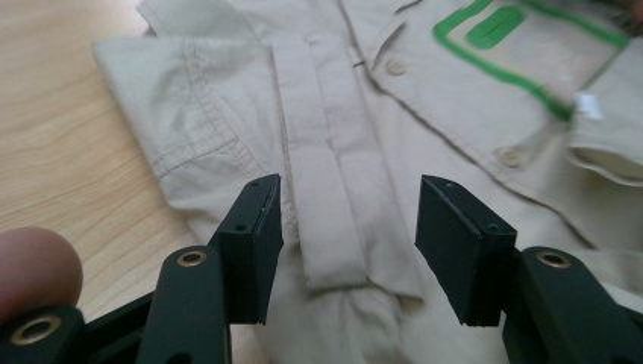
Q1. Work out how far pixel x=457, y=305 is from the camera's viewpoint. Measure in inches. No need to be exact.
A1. Its depth is about 3 inches.

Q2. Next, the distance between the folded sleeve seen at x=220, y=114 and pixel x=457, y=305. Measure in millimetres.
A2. ~133 millimetres

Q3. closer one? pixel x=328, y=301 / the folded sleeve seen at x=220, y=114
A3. I'd say pixel x=328, y=301.

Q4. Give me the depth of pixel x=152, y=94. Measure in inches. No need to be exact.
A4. The depth is 6 inches.

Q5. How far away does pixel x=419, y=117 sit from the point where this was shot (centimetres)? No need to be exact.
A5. Roughly 18 centimetres from the viewpoint.

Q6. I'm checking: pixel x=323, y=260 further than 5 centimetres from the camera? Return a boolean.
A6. True

